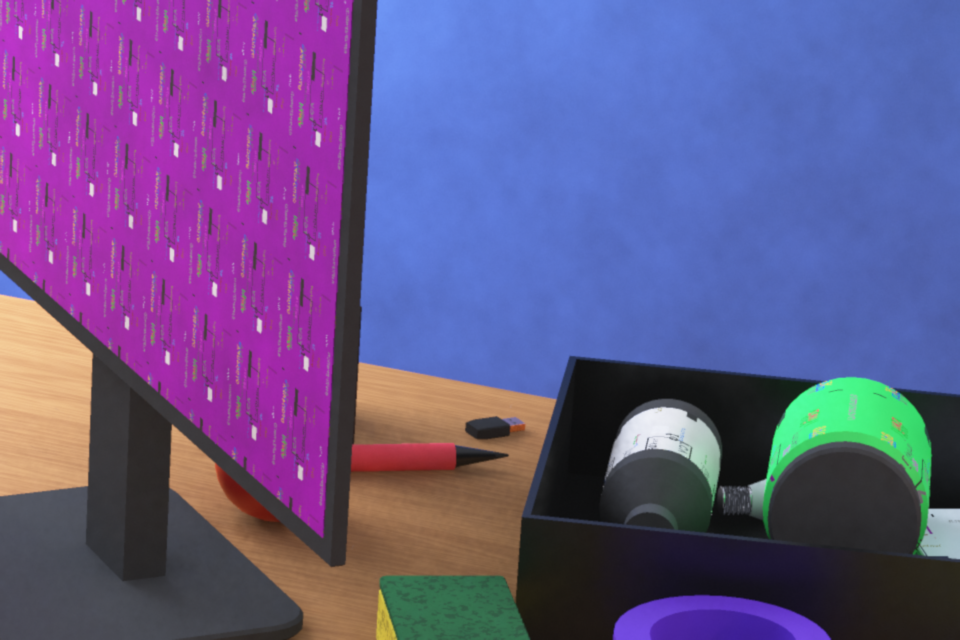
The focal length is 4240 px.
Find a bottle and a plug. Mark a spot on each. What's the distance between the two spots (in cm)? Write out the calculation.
Bottle: at (663, 468), depth ≈ 236.1 cm
Plug: at (493, 427), depth ≈ 255.9 cm
Offset in the image plane ≈ 9.6 cm
Depth offset = 255.9 - 236.1 = 19.8 cm
Distance = sqrt(offset in the image plane^2 + depth offset^2) = sqrt(9.6^2 + 19.8^2) = 22.0 cm
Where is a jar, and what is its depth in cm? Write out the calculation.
Location: (849, 469)
Opposite edges: (771, 454), (930, 470)
Size in pixels = sqrt((930 - 771)^2 + (470 - 454)^2) = 160 px
Real size ≈ 8.7 cm
Depth = focal length * real size / size in pixels = 4240 * 8.7 / 160 = 230.6 cm
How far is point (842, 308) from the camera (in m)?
2.91
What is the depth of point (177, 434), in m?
2.54
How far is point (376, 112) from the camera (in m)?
2.99
